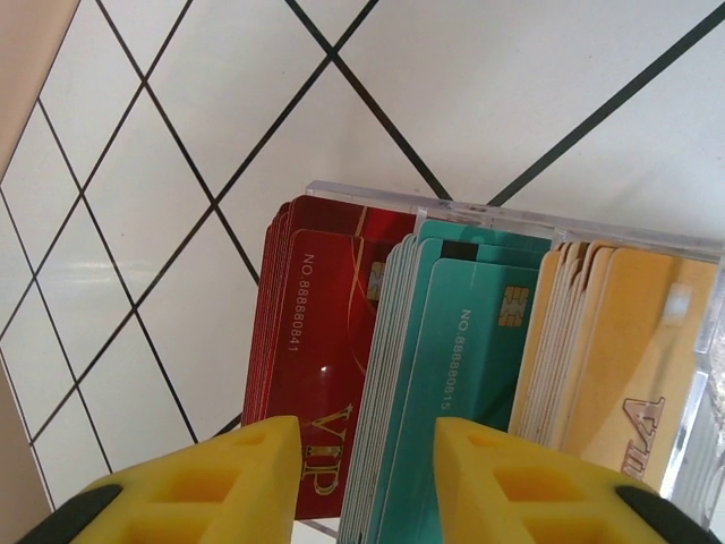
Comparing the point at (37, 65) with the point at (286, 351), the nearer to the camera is the point at (286, 351).
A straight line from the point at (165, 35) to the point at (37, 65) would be 16.1 centimetres long.
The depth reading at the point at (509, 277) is 10.4 centimetres.
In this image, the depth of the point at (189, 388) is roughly 25.8 centimetres.
